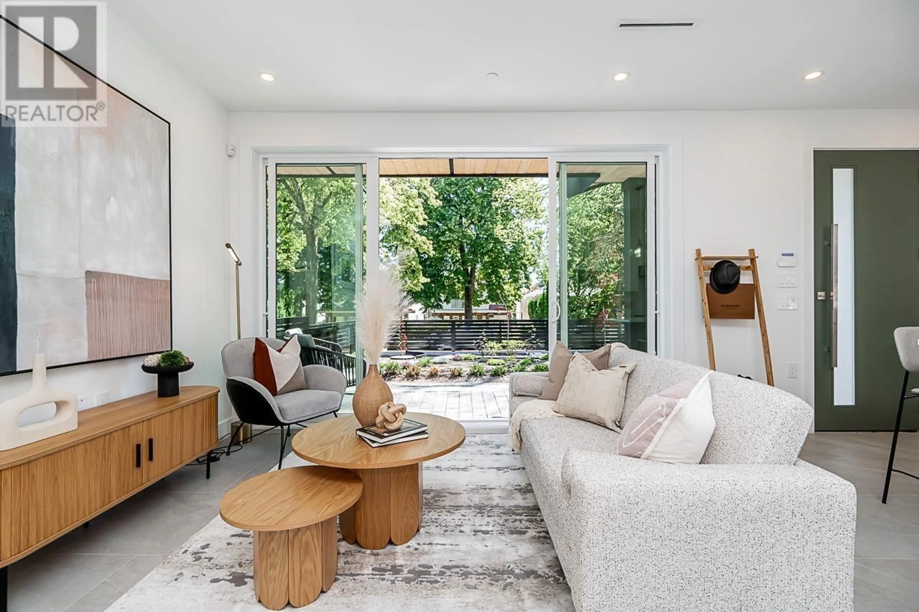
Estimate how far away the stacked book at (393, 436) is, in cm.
199.2
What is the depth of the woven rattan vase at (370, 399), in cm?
209.0
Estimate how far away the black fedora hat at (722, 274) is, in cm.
350.6
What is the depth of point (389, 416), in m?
2.018
